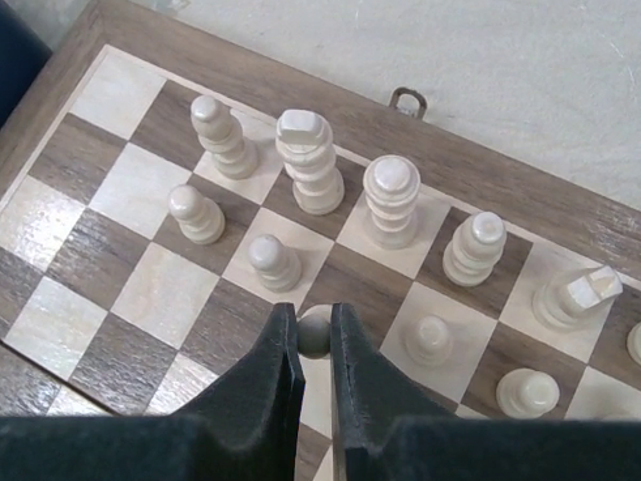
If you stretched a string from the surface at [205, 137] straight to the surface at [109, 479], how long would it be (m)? 0.163 m
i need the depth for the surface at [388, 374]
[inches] 3.7 in
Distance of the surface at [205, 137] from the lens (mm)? 185 mm
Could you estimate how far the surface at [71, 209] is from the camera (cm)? 21.7 cm
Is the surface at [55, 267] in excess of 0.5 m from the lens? No
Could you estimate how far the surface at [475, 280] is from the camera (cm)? 18.5 cm
